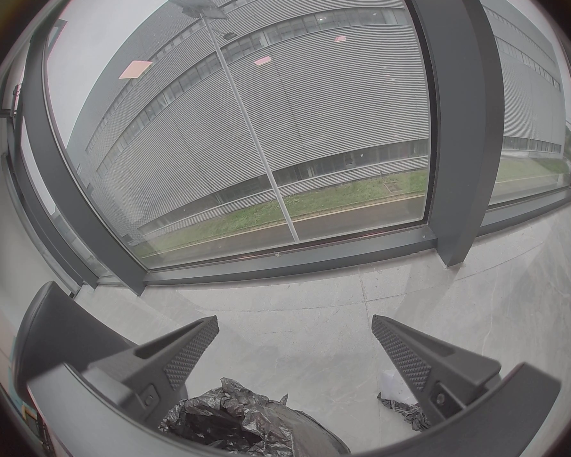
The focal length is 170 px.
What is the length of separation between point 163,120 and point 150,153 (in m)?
0.122

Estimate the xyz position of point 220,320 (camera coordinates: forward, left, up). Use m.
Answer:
(0.469, 0.208, -0.289)

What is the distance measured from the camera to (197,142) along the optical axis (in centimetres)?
38.5

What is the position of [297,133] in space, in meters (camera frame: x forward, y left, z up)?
(0.354, -0.025, 0.219)

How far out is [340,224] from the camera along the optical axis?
48.3cm

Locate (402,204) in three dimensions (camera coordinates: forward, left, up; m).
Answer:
(0.412, -0.333, 0.072)

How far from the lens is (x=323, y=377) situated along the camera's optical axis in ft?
0.889

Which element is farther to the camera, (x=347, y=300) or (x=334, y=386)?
(x=347, y=300)

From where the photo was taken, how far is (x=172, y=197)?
50.0cm

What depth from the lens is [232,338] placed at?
0.407 m

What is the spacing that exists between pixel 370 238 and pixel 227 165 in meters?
0.453

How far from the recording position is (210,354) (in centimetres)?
38.2

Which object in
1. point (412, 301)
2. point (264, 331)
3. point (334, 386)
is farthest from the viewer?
point (264, 331)

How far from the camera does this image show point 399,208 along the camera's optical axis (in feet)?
1.376

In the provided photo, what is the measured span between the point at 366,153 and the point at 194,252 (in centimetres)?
70.9

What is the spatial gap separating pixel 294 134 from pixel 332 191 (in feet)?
0.565

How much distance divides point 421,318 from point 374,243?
23.2cm

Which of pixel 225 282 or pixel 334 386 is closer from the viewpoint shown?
pixel 334 386

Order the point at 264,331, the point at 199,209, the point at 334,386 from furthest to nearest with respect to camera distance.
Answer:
the point at 199,209
the point at 264,331
the point at 334,386

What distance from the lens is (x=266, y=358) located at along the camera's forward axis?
1.119 feet

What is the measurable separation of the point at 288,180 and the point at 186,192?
327 millimetres

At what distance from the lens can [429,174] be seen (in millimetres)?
339

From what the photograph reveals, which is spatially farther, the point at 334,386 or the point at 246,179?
the point at 246,179
